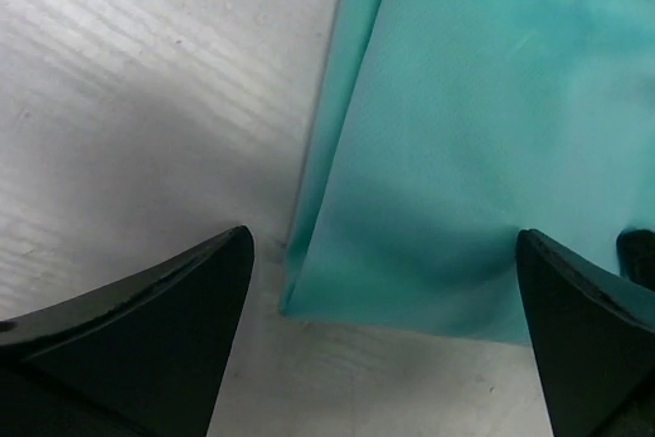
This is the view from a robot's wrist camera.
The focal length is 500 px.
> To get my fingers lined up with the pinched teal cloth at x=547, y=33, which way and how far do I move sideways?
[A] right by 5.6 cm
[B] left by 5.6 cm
A
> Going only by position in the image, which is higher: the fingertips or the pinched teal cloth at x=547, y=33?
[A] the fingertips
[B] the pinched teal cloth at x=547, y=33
B
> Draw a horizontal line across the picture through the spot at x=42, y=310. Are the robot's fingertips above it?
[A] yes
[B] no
A
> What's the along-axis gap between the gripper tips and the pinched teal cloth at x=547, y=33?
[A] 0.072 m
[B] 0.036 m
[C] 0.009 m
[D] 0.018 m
A
